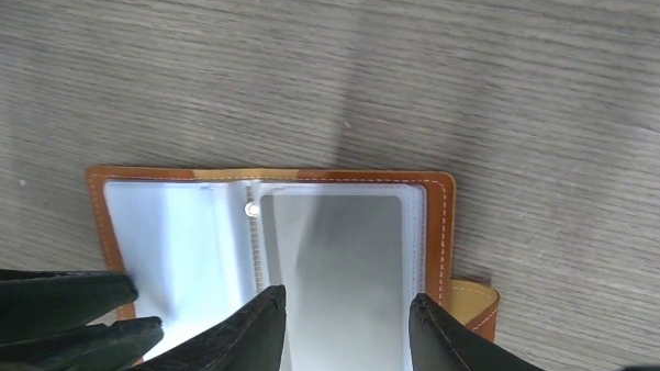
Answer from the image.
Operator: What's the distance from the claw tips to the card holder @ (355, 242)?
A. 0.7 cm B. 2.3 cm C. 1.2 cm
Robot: B. 2.3 cm
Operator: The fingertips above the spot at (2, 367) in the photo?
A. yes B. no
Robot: A. yes
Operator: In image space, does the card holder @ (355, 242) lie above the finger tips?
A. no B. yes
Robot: B. yes
